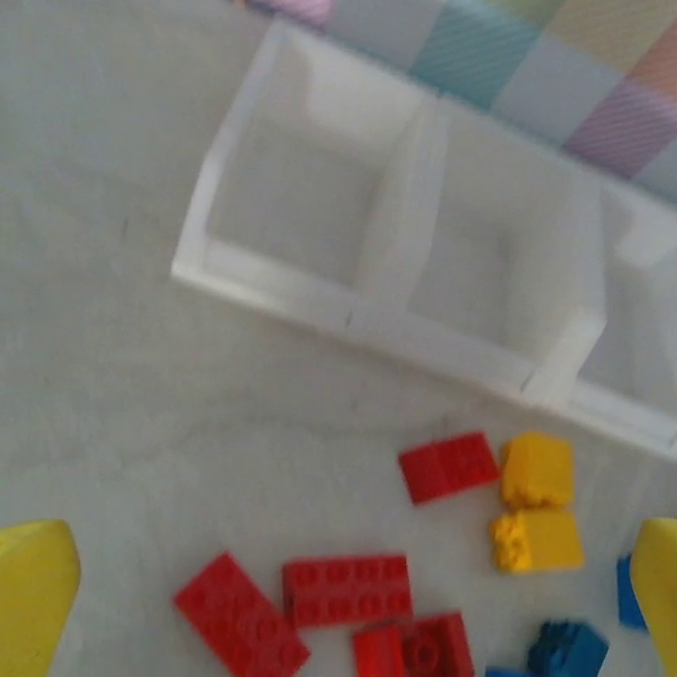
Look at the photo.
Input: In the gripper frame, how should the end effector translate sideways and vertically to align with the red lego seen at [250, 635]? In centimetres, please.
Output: left by 4.6 centimetres, down by 15.9 centimetres
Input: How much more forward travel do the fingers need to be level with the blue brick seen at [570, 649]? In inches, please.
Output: around 4.8 inches
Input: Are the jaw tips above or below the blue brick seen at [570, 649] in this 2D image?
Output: above
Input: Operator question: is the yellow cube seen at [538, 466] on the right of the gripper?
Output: yep
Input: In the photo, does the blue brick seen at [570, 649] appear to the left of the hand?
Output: nope
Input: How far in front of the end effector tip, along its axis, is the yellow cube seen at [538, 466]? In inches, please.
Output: around 7.8 inches
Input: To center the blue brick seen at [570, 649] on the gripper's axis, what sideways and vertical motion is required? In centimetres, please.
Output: right by 11.7 centimetres, down by 20.4 centimetres
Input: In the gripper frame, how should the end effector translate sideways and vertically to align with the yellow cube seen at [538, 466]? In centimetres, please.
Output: right by 11.4 centimetres, down by 14.3 centimetres
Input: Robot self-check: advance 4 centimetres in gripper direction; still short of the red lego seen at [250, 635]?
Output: yep
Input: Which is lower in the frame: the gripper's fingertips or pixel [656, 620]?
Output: pixel [656, 620]
